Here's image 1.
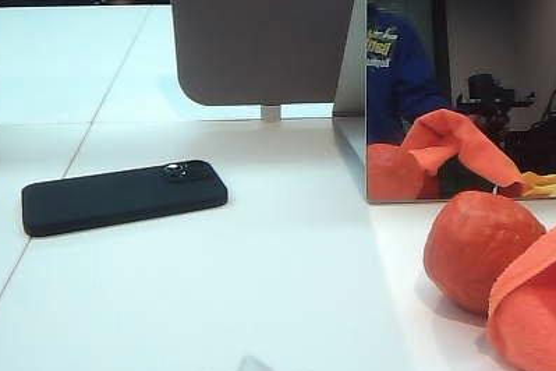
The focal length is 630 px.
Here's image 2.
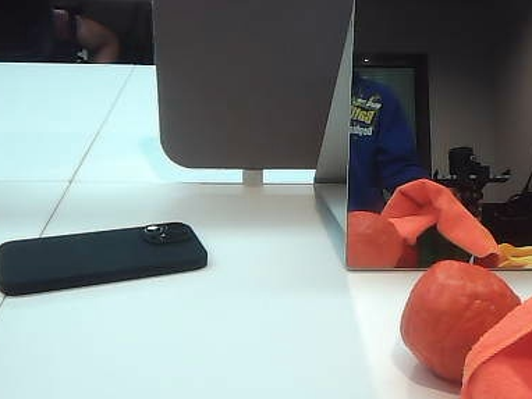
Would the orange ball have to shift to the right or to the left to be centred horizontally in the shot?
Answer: left
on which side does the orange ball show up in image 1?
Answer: right
